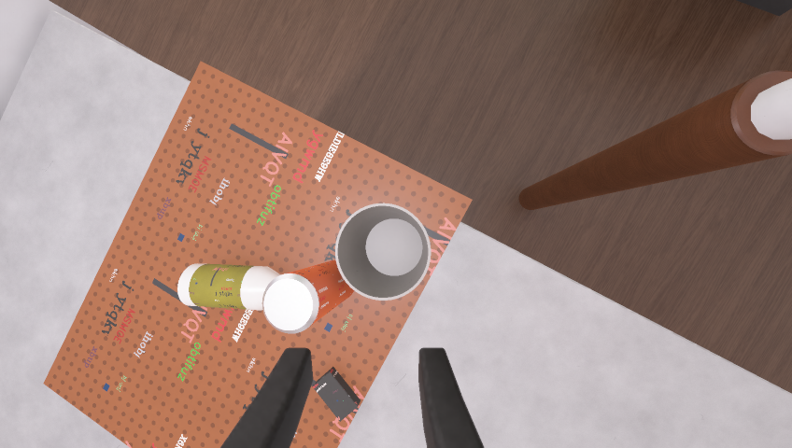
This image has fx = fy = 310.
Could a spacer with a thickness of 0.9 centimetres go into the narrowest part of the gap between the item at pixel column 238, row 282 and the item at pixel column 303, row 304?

Yes

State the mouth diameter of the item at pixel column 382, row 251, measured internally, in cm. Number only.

9.1

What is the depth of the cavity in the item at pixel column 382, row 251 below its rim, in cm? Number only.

8.3

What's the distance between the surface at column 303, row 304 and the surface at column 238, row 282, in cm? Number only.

14.3

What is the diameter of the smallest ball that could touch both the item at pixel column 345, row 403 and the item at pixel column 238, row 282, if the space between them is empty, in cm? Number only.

9.6

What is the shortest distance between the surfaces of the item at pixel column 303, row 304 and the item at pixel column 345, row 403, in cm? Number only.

8.4

